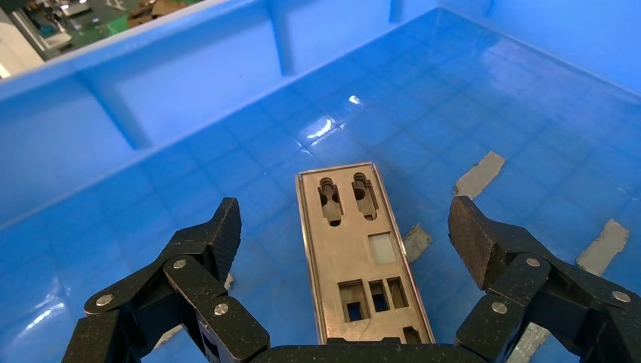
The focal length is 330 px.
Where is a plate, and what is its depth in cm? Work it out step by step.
Pixel: (354, 249)
Edges: (308, 265), (404, 251)
Apparent size = √((404 − 308)² + (265 − 251)²) = 97 px
Physical size ≈ 4.6 cm
Distance = focal length × physical size / apparent size = 330 × 4.6 / 97 = 15.6 cm
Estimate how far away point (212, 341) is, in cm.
8.2
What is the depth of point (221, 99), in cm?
22.8
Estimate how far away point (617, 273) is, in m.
0.17
